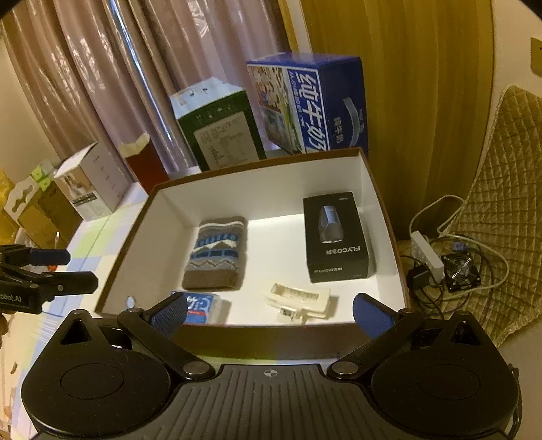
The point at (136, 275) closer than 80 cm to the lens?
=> Yes
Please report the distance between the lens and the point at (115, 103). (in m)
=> 1.194 m
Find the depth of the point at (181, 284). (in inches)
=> 15.7 in
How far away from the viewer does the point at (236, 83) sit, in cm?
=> 116.8 cm
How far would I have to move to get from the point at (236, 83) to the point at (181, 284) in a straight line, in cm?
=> 117.4 cm
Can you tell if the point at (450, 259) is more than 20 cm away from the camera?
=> Yes
